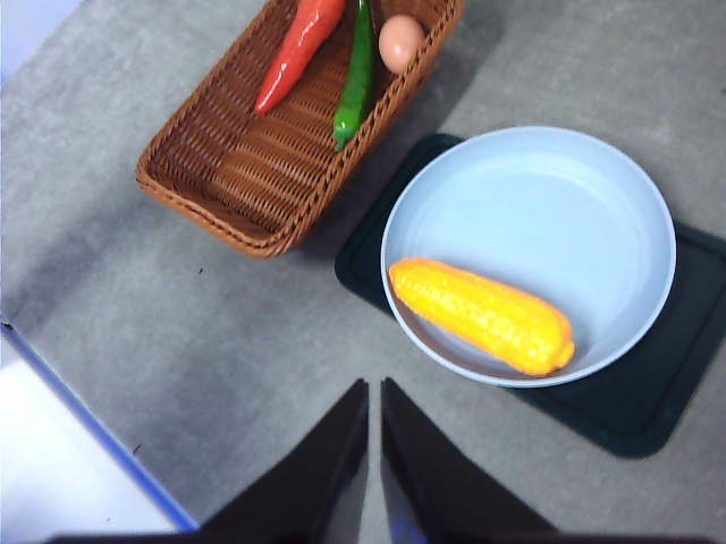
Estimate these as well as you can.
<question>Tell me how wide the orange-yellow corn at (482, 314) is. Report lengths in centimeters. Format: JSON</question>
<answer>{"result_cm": 5}</answer>
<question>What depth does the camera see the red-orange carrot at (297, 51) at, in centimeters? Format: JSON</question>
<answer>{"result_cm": 49}</answer>
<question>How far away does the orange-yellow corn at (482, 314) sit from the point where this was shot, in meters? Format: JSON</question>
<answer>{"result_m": 0.33}</answer>
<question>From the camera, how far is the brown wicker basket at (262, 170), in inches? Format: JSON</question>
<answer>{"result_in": 19}</answer>
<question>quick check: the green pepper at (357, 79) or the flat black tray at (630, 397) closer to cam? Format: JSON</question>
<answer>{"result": "flat black tray"}</answer>
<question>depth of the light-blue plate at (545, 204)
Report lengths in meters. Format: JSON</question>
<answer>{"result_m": 0.39}</answer>
